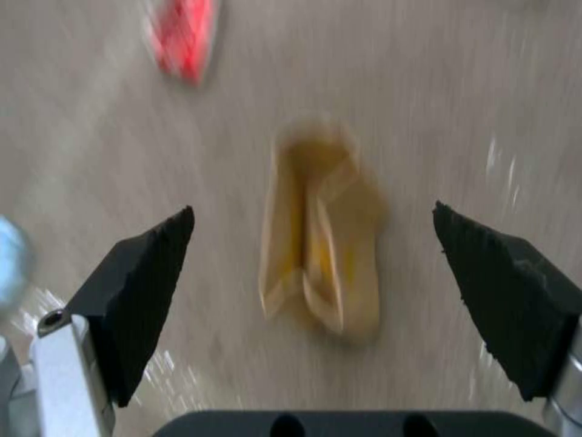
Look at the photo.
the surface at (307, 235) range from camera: 301 mm.
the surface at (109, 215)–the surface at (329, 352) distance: 345 mm.
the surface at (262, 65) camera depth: 468 mm.
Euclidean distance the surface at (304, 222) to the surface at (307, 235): 11 mm.
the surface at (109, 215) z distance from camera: 427 mm.
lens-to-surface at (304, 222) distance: 304 mm.
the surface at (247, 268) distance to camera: 352 mm.
